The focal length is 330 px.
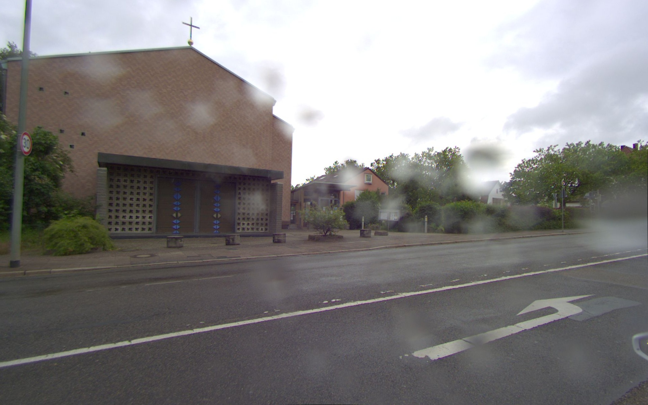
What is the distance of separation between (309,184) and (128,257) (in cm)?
2030

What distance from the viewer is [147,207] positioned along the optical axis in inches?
702

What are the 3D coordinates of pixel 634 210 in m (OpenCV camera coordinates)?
(50.74, 0.79, 54.68)

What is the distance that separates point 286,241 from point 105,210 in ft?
31.8

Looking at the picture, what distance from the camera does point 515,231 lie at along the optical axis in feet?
72.8

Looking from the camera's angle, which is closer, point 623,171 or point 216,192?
point 216,192

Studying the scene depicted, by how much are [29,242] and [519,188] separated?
57.0m

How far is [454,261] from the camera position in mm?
9058

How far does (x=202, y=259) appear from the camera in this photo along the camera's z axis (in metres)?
10.3

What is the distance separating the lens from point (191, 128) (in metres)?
22.5

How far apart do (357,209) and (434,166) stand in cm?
4241

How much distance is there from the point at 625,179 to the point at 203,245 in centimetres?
5519

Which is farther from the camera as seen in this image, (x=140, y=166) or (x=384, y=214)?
(x=384, y=214)

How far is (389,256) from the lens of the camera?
10.3 meters

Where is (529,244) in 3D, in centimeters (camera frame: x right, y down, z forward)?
(830, 154, 1361)

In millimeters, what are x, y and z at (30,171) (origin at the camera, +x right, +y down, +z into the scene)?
(-12012, -1313, 13487)

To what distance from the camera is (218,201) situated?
20.0m

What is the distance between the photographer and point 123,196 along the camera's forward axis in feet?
56.5

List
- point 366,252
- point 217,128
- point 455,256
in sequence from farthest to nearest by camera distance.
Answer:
point 217,128 → point 366,252 → point 455,256

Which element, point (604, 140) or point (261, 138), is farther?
point (604, 140)

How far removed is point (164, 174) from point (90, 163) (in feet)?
16.3

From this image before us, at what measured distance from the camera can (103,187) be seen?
622 inches

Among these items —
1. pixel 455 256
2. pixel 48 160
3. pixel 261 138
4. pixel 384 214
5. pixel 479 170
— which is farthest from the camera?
pixel 479 170
